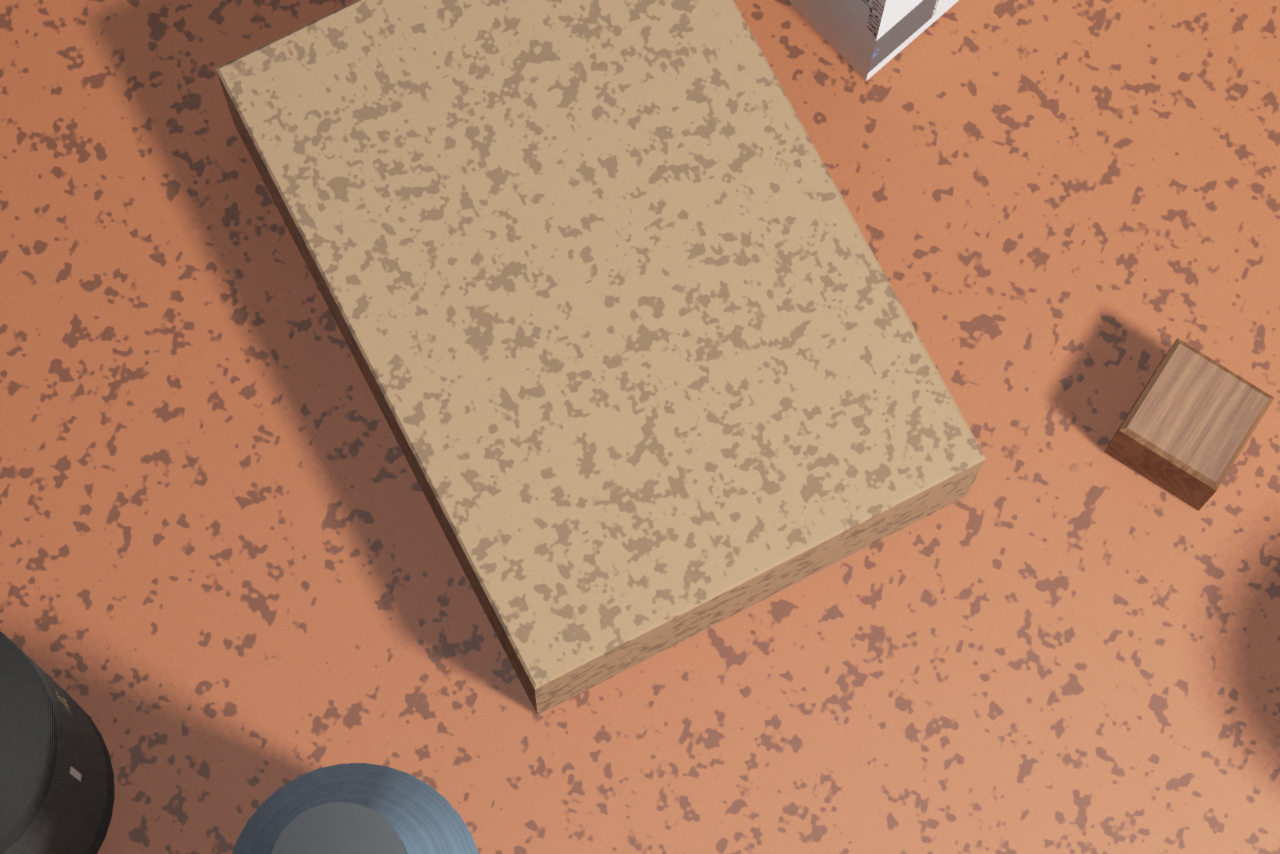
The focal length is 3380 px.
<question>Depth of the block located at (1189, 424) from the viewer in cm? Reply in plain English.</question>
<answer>The distance from the camera to the block located at (1189, 424) is 89.3 centimetres.</answer>
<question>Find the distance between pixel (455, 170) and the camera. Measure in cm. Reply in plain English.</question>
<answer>The distance between the lens and pixel (455, 170) is 88.5 centimetres.</answer>
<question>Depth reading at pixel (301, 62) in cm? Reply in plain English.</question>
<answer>The range from the camera to pixel (301, 62) is 89.1 centimetres.</answer>
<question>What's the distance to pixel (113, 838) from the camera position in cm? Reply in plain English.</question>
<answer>Pixel (113, 838) appears at a camera distance of 89.5 centimetres.</answer>
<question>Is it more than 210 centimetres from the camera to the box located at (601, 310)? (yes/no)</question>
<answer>no</answer>
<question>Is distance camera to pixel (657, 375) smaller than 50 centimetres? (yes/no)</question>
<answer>no</answer>
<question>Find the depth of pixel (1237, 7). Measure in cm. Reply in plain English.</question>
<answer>From the viewpoint of this photo, pixel (1237, 7) is 95.1 centimetres away.</answer>
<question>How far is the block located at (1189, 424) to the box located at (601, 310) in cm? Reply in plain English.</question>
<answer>The direct distance between the block located at (1189, 424) and the box located at (601, 310) works out to 15.9 centimetres.</answer>
